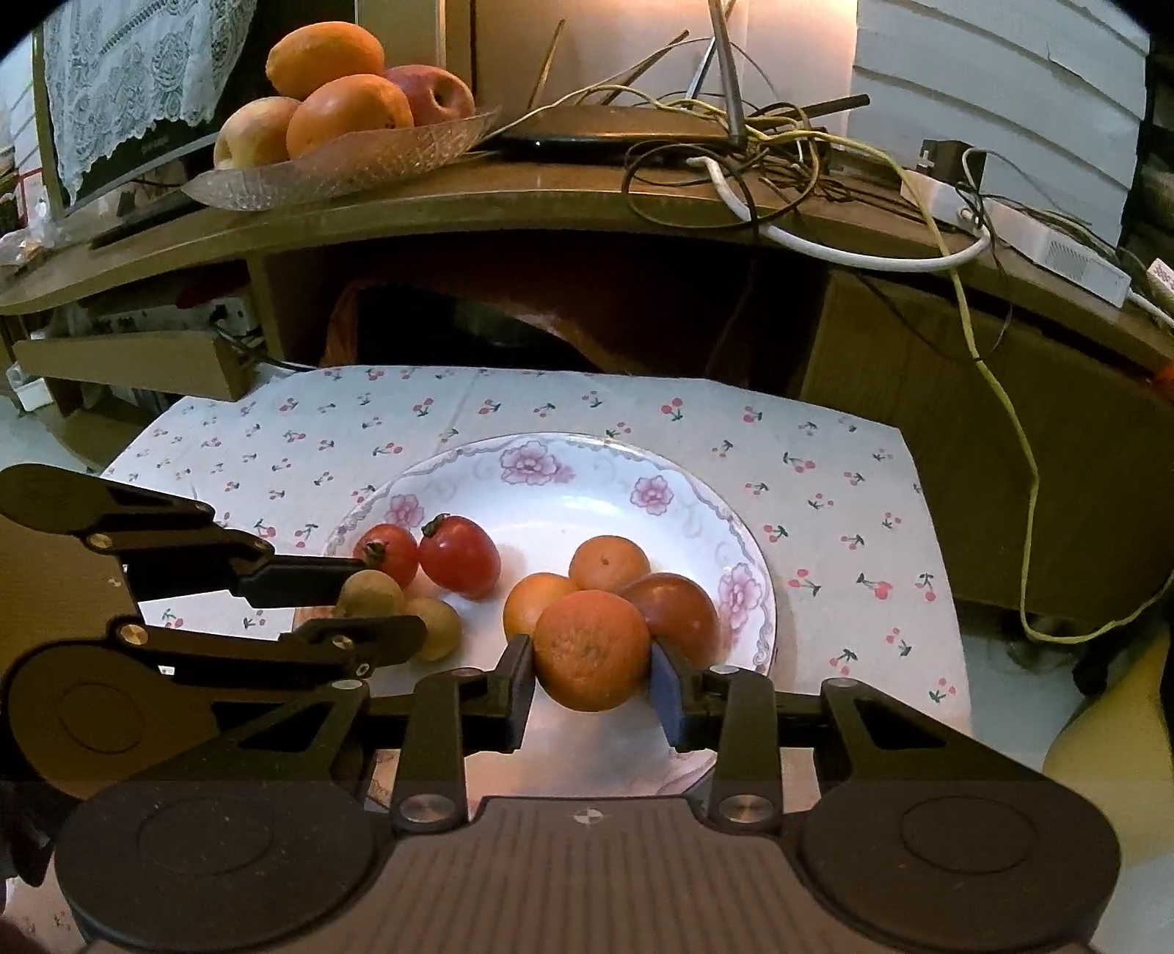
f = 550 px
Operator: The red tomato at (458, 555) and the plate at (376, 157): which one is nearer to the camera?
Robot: That's the red tomato.
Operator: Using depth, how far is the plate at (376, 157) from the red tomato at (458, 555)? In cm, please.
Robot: ~23.7 cm
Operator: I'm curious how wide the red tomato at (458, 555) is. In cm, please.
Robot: I'd say 3.4 cm.
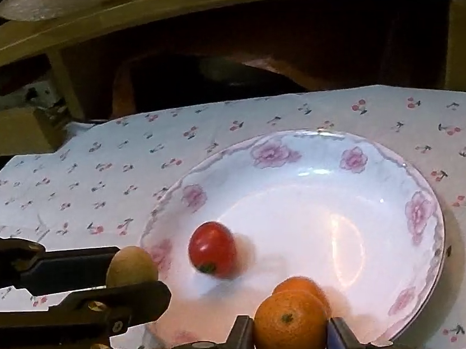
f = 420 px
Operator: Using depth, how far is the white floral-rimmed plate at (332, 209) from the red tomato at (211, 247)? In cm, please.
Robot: ~8.1 cm
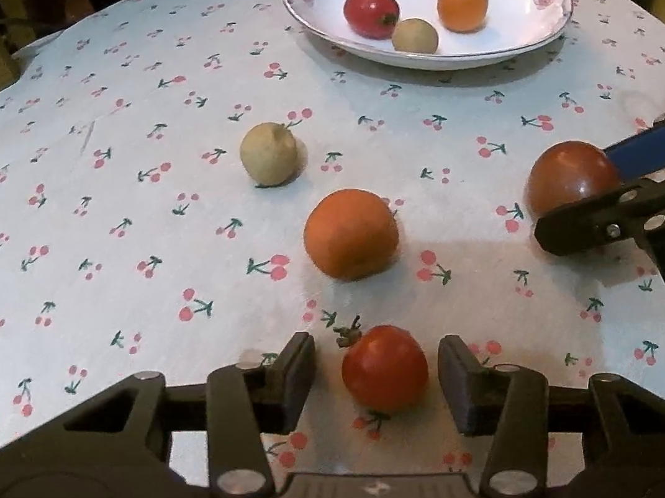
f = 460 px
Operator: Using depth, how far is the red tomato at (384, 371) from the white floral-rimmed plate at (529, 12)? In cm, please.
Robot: ~24.5 cm
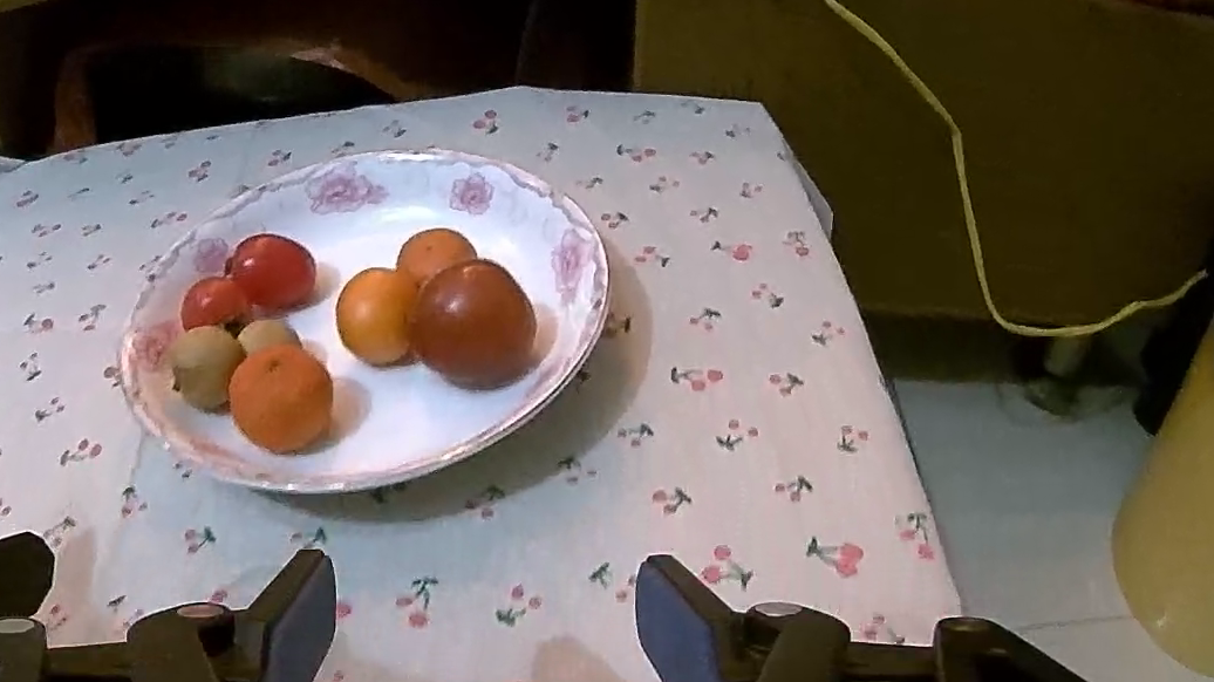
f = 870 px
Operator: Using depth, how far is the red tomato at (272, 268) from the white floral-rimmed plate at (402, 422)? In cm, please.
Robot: ~8.4 cm
